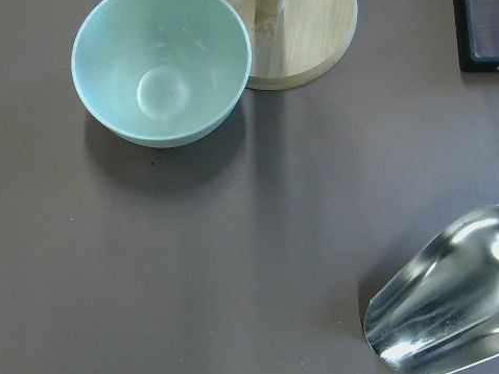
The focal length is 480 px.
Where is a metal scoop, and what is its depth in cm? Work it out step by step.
Pixel: (452, 300)
Edge pixels: (436, 236), (483, 361)
Size in pixels = √((483 - 436)² + (361 - 236)²) = 134 px
Real size ≈ 9.3 cm
Distance = focal length · real size / size in pixels = 480 · 9.3 / 134 = 33.3 cm
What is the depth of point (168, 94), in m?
0.409
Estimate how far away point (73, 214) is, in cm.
39.8
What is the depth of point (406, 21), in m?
0.423
